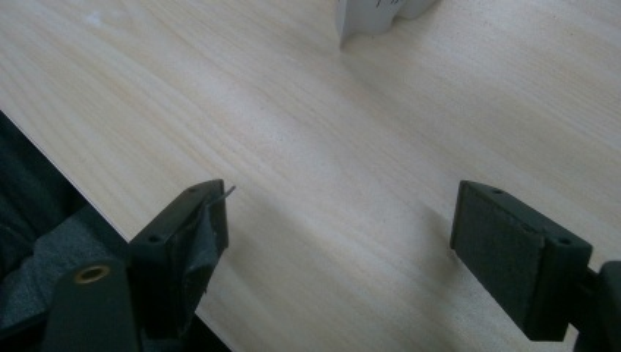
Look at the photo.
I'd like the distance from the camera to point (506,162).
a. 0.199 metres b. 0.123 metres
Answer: b
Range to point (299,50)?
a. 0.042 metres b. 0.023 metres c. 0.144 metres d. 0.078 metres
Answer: c
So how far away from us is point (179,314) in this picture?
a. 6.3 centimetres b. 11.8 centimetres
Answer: a
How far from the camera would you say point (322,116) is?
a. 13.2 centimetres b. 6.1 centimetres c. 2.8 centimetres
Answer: a
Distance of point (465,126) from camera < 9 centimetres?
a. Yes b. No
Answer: b
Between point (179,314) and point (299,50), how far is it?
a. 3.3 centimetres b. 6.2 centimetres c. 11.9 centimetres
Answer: c
